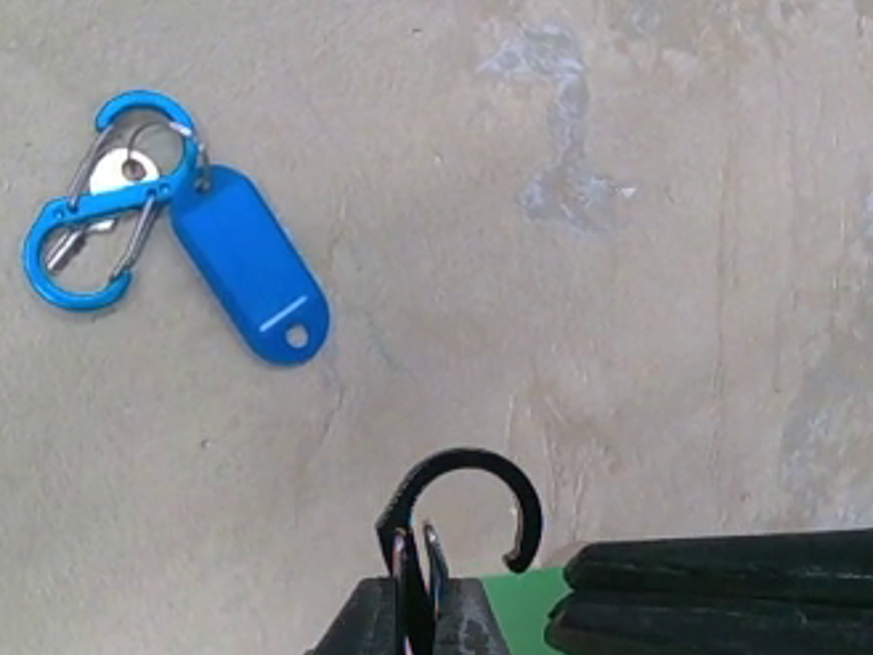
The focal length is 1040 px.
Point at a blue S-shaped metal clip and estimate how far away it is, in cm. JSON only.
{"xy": [80, 213], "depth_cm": 21.9}
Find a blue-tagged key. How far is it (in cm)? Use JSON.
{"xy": [229, 226], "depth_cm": 23.1}
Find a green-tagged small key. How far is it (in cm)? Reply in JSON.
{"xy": [524, 597], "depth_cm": 14.6}
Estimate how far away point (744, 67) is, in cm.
30.9
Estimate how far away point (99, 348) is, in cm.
22.4
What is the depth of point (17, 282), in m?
0.218
